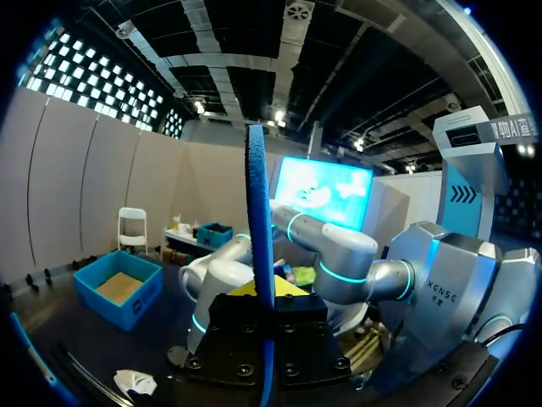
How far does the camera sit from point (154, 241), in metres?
2.444 metres

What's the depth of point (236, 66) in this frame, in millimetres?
3590 millimetres

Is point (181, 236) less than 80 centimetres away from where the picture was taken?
No

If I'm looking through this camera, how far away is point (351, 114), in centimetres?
487.1 centimetres

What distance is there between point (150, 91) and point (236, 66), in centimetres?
358.9 centimetres

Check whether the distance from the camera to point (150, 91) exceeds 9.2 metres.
No

